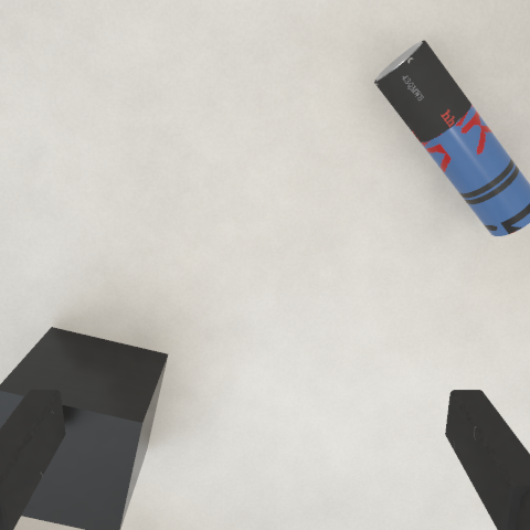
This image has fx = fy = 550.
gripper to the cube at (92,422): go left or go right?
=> That's left.
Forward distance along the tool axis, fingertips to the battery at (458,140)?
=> The battery at (458,140): 2.0 cm.
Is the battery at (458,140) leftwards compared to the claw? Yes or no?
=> No.
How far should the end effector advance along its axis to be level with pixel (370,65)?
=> Something like 3.5 cm.
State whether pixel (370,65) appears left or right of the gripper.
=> Right.
